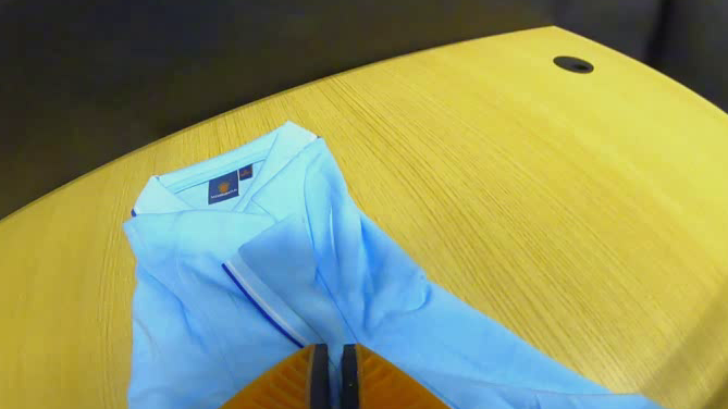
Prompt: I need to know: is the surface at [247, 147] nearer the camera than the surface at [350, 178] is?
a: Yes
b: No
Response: b: No

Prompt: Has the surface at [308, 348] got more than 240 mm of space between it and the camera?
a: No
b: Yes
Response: a: No

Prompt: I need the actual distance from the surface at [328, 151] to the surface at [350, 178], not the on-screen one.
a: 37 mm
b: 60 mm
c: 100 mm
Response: a: 37 mm

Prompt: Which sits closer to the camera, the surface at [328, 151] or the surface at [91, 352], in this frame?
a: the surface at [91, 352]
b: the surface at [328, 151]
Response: a: the surface at [91, 352]

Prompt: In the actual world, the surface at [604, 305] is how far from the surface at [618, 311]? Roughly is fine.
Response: 11 mm

